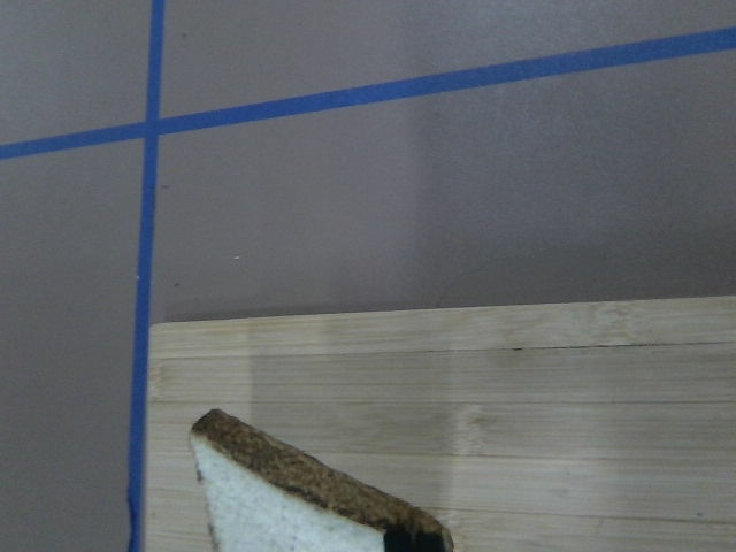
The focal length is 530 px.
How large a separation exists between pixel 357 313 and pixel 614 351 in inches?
4.55

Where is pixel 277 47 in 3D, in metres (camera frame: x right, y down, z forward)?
(-0.054, -0.134, 0.315)

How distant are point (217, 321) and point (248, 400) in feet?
0.148

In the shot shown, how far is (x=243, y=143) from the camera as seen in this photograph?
313 mm

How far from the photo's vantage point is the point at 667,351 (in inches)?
8.56

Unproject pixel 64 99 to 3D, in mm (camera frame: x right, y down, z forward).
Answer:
(-206, -118, 359)

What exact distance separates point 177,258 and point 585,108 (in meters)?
0.237

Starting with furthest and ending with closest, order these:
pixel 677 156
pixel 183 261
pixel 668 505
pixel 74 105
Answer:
pixel 74 105 → pixel 183 261 → pixel 677 156 → pixel 668 505

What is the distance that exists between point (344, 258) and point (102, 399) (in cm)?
17.0

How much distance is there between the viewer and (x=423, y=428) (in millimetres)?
242

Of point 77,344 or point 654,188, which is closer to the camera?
point 654,188

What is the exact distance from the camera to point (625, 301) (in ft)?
0.739

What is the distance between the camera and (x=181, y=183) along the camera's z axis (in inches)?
12.66

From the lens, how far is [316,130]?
300mm

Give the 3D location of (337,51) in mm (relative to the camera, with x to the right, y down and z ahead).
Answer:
(-18, -127, 303)

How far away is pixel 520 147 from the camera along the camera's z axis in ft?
0.870

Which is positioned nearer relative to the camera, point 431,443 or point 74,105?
point 431,443

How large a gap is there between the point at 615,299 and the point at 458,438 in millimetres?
96

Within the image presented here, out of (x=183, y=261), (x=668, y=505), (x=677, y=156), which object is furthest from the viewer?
(x=183, y=261)

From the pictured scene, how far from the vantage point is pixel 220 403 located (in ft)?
0.897

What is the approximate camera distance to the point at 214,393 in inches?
10.84

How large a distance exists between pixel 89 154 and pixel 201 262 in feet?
0.383

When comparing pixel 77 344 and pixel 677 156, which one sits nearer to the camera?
pixel 677 156
